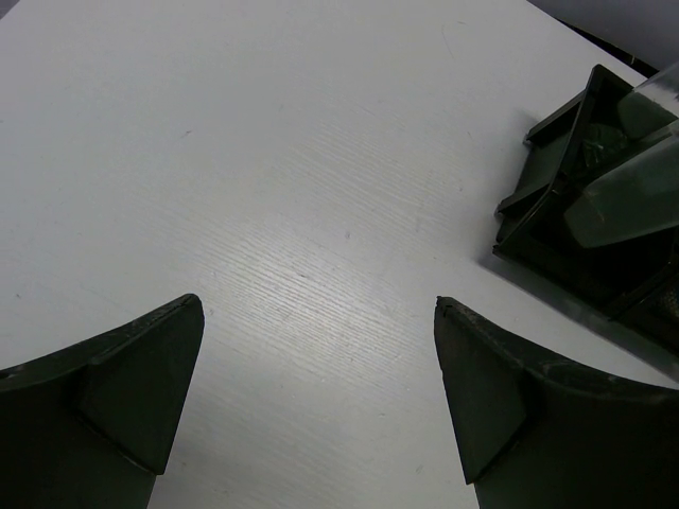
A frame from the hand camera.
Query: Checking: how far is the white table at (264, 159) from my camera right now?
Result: About 34.9 centimeters.
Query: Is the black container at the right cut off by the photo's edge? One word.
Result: Yes
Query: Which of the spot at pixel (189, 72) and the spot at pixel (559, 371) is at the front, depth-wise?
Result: The spot at pixel (559, 371).
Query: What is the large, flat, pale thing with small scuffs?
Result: A tabletop
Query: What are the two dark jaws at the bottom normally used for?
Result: Gripping objects
